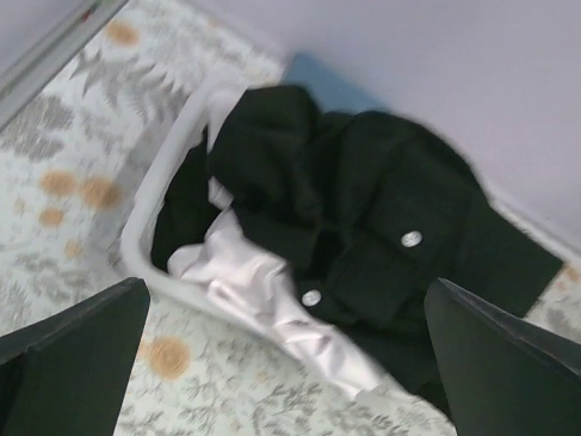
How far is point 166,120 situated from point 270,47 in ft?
0.792

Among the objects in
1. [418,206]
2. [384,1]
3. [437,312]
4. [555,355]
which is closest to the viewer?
[555,355]

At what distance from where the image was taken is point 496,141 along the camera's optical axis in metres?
0.759

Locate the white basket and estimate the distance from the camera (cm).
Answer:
[155, 191], 39.0 cm

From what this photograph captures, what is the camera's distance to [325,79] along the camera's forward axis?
2.321 feet

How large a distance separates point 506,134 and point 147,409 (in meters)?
0.657

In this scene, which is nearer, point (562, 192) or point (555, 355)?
point (555, 355)

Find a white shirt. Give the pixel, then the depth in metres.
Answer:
[257, 293], 0.348 metres

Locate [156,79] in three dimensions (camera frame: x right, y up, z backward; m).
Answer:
(-0.167, 0.173, -0.582)

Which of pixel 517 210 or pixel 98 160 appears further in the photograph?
pixel 517 210

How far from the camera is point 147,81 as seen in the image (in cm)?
57.3

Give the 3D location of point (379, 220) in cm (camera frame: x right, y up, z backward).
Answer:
(7.2, -0.2, -37.5)

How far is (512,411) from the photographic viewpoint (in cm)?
9.0

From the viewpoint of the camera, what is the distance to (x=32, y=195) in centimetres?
44.5

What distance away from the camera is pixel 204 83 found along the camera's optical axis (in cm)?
61.6

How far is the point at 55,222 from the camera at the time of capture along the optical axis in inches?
17.42

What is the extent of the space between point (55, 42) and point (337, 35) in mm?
379

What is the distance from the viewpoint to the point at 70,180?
0.469 meters

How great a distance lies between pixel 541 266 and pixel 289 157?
258 millimetres
